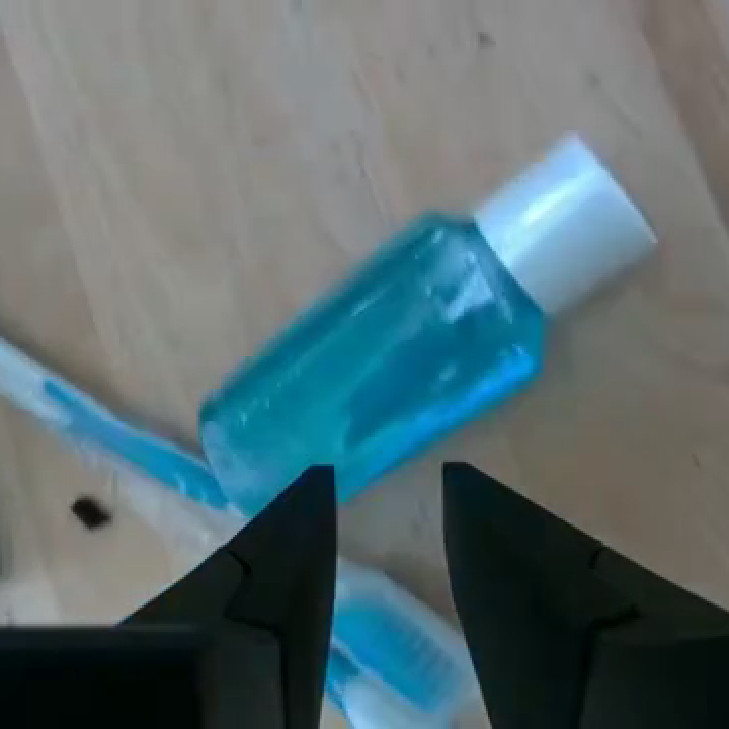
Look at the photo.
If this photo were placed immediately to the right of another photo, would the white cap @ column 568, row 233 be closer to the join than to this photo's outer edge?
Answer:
no
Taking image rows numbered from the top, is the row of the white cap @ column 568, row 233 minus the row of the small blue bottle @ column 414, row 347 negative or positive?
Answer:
negative
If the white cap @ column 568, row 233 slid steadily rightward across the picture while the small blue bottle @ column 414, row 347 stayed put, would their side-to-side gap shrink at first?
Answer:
no
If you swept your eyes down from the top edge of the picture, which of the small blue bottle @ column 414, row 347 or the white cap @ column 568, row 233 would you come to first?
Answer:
the white cap
